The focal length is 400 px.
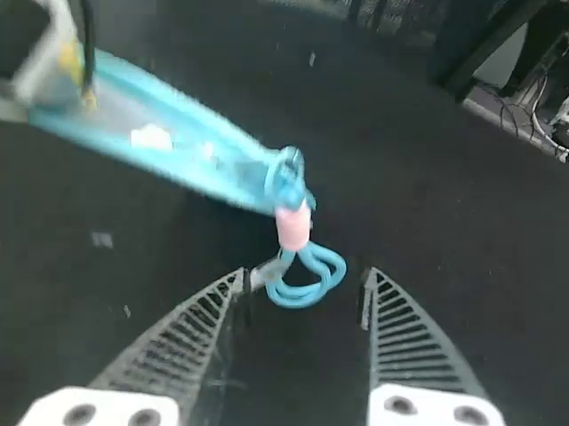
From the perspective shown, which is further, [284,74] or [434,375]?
[284,74]

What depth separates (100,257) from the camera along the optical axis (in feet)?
1.009

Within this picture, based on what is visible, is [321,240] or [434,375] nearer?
[434,375]

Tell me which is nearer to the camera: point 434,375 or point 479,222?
point 434,375

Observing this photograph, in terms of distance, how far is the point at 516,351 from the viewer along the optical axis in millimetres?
308

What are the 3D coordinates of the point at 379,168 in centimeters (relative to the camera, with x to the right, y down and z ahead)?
(9.1, -3.8, 37.0)

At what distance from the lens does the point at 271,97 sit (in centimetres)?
39.6

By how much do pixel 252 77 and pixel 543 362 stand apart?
352mm

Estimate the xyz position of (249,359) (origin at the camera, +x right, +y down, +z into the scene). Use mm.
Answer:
(-21, 107, 287)

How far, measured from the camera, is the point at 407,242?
340 mm

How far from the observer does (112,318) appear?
289 millimetres

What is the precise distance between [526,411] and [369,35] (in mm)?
383

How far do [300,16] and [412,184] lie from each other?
9.14 inches

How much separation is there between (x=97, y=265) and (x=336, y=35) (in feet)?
1.103

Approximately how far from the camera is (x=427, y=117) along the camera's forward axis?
0.402m

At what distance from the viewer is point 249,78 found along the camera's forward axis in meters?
0.404

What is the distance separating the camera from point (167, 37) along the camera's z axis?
1.378 ft
